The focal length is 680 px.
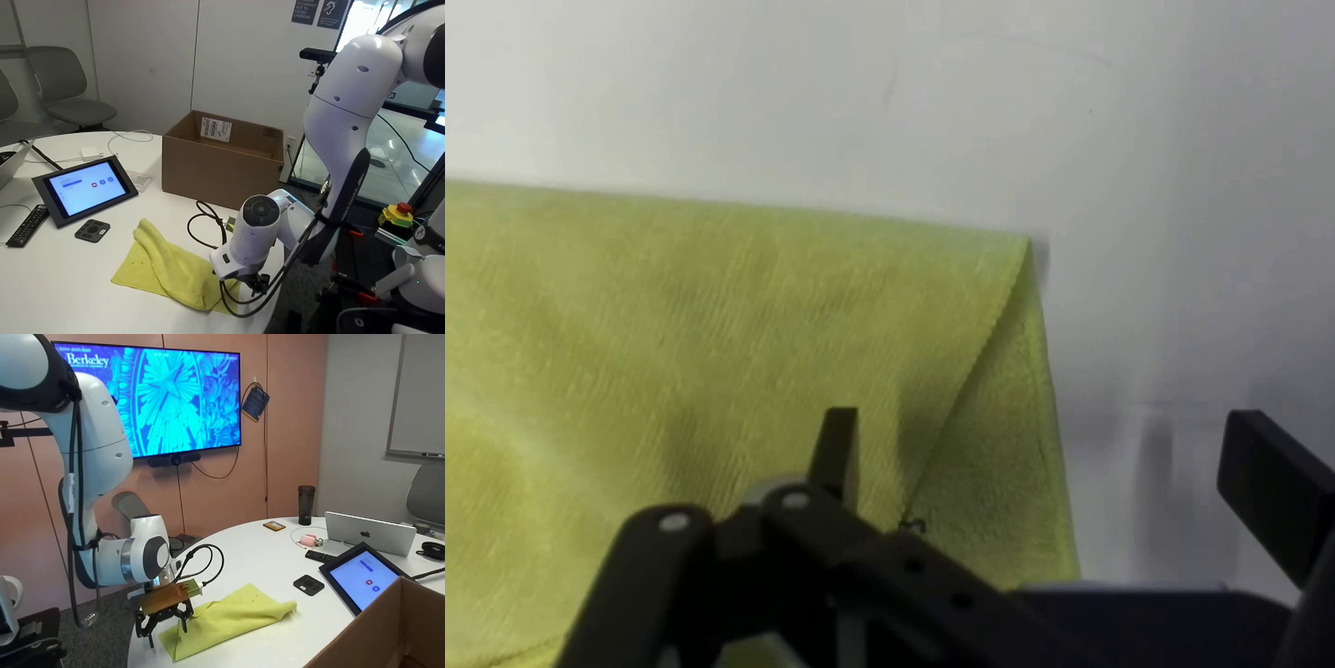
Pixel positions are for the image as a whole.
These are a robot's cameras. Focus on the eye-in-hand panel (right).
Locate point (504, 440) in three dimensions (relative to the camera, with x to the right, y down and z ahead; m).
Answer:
(-0.106, 0.030, 0.191)

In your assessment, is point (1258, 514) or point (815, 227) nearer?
point (1258, 514)

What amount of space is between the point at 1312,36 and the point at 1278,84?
0.049 feet

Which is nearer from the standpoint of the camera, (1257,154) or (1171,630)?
(1171,630)

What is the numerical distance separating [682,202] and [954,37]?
84 millimetres

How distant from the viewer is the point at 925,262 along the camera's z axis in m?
0.185

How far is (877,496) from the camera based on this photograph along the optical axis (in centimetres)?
18.9

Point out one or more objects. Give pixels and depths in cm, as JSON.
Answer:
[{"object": "towel", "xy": [645, 325], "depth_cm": 18.6}]

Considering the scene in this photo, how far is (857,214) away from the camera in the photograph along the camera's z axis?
185 mm

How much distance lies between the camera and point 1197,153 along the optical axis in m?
0.181

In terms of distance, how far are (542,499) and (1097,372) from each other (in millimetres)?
159

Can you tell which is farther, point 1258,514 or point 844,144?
point 844,144

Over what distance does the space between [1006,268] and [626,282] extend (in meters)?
0.103

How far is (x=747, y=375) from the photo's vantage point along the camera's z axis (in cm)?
18.7

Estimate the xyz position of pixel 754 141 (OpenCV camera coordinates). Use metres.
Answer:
(-0.036, -0.051, 0.183)

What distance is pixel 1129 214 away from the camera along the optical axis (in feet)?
0.605

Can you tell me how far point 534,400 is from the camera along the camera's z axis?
18.7 centimetres

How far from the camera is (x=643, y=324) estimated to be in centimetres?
18.6
